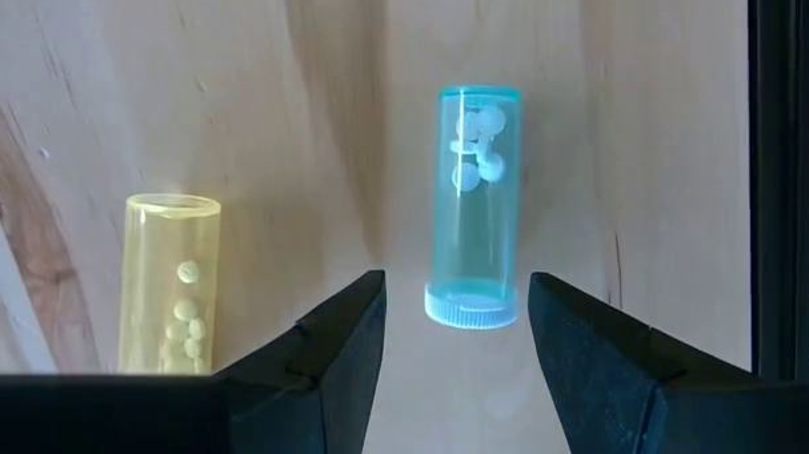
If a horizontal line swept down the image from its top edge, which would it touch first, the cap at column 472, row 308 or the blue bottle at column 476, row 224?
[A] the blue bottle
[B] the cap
[A]
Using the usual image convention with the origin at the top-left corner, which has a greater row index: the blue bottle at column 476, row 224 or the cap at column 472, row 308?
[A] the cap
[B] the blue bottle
[A]
